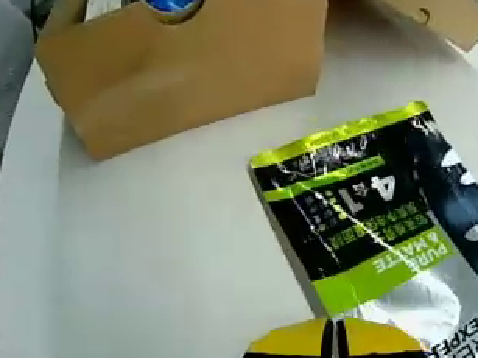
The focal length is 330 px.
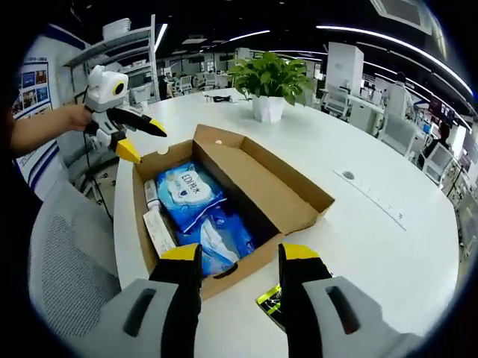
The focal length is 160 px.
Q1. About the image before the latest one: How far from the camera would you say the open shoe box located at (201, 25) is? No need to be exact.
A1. Approximately 15 cm

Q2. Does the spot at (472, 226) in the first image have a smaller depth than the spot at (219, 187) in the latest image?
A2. Yes

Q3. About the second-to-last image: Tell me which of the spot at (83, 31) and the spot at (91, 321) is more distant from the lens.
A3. The spot at (91, 321)

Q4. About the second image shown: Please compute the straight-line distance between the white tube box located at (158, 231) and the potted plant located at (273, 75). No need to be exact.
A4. Approximately 65 cm

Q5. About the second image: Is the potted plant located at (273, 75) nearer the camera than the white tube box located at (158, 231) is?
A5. No

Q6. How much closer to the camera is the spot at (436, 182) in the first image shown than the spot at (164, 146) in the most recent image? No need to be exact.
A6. 37 cm

